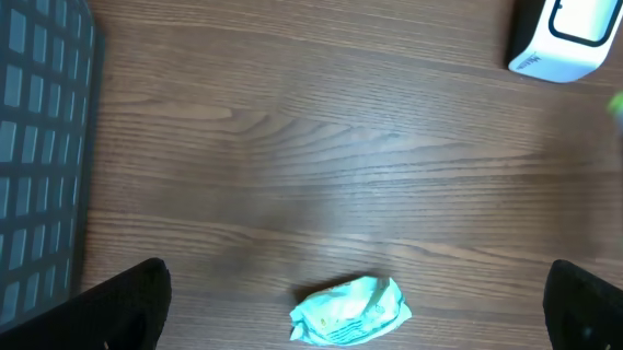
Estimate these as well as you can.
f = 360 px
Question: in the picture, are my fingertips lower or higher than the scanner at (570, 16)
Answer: lower

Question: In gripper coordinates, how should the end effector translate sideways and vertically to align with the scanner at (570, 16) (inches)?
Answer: right by 9.0 inches, up by 1.6 inches

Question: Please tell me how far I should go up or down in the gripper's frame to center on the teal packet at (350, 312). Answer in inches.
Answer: down by 8.7 inches

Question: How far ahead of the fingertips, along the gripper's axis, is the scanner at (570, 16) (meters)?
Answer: 0.326 meters

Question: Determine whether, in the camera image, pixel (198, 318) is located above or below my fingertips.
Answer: below

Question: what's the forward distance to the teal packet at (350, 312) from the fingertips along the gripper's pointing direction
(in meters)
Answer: 0.174 meters

